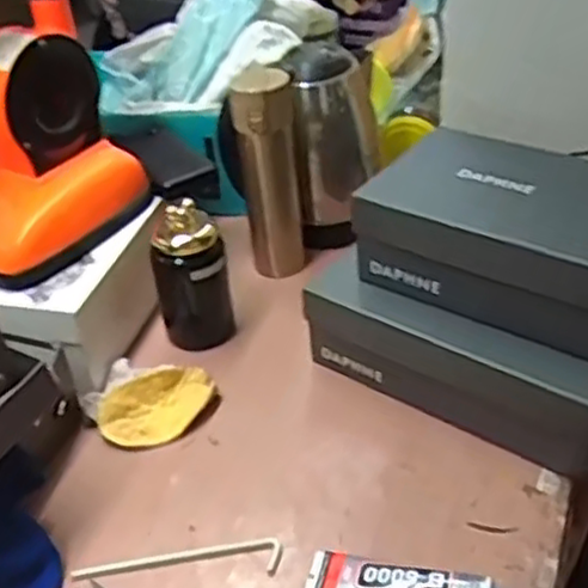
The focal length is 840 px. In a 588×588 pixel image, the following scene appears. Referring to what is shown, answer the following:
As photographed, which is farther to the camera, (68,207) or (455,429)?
(68,207)

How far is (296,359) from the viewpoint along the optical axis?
0.889 metres

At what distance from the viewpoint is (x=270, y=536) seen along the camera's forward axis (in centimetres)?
71.3

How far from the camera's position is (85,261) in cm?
85.4

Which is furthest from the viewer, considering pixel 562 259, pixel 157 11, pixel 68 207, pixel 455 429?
pixel 157 11

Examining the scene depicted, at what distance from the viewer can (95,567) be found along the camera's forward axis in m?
0.692

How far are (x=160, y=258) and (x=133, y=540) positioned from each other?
28.4 cm

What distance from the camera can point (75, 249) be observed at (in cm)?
84.5

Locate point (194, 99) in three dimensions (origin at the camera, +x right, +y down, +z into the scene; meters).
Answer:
(-0.125, -0.243, 1.054)

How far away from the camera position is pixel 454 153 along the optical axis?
78.9 cm

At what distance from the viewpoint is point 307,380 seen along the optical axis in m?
0.865

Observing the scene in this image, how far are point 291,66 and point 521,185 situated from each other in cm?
32.2

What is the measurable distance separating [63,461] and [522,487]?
414 mm

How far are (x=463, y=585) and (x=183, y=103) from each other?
68.5 centimetres

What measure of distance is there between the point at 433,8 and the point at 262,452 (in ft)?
2.198

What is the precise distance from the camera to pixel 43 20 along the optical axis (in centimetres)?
81.7

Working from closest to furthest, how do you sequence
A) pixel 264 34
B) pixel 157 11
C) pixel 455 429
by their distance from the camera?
pixel 455 429 → pixel 264 34 → pixel 157 11

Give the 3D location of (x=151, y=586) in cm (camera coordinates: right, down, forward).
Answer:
(-11.6, 23.7, 67.4)

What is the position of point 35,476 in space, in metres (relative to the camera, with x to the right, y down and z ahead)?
(-0.220, 0.155, 0.702)

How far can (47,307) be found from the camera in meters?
0.802

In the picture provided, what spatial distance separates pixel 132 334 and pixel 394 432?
300 mm

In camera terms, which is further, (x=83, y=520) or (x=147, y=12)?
(x=147, y=12)

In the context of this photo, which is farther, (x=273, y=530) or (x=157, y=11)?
(x=157, y=11)
